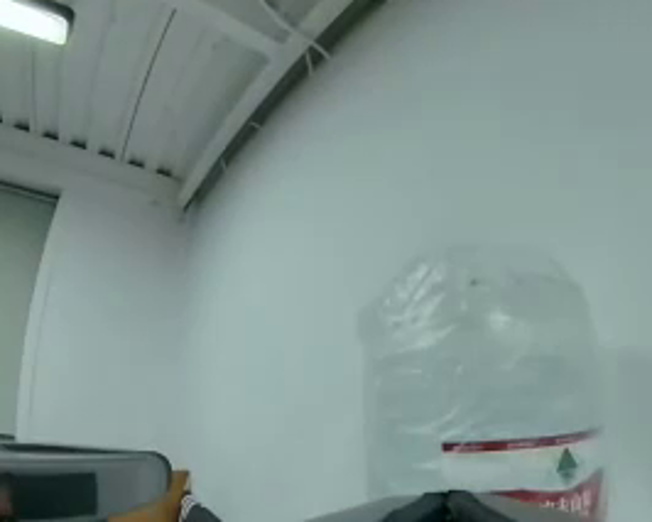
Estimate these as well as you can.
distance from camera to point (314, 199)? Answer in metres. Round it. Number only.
1.29
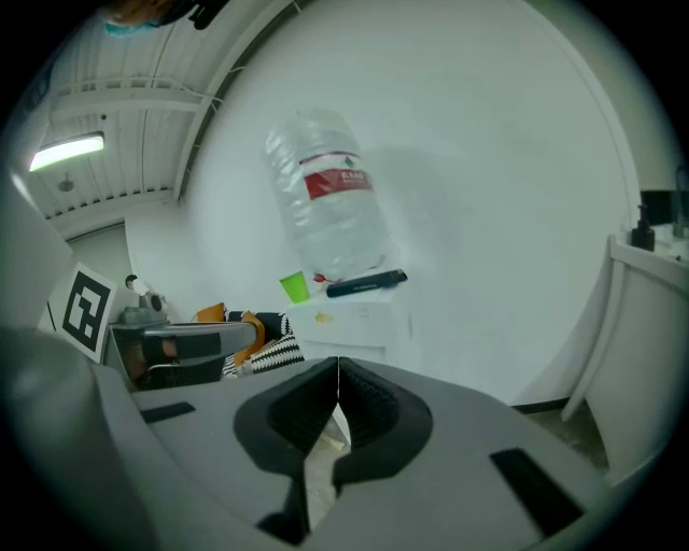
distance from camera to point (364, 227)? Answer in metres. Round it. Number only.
0.35
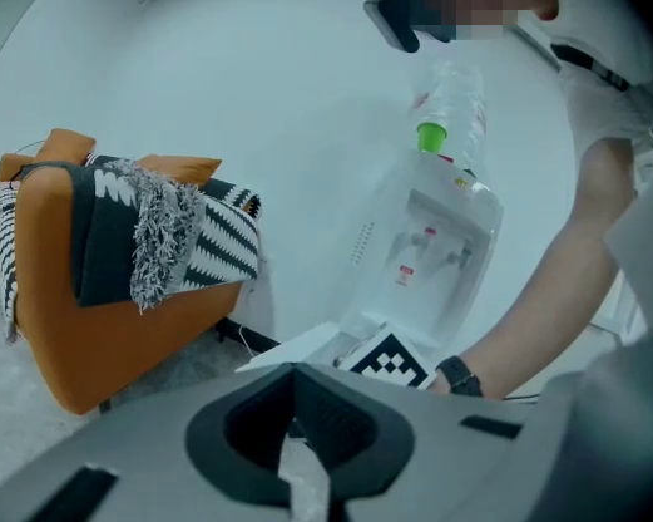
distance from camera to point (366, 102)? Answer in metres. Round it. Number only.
0.66
